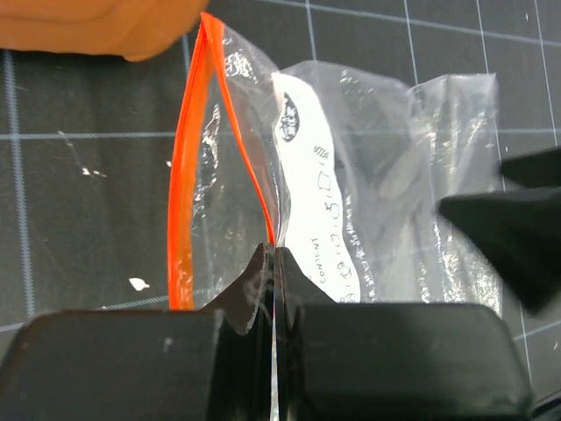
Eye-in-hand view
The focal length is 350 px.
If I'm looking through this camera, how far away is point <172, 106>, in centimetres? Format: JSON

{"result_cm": 23.4}

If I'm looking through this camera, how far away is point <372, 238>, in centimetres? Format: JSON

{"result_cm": 29.3}

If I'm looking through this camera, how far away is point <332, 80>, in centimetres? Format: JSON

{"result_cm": 28.7}

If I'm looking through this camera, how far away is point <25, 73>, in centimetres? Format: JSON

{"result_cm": 20.3}

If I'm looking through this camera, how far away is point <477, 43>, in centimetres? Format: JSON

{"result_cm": 36.3}

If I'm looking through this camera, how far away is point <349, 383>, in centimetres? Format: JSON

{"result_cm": 3.0}

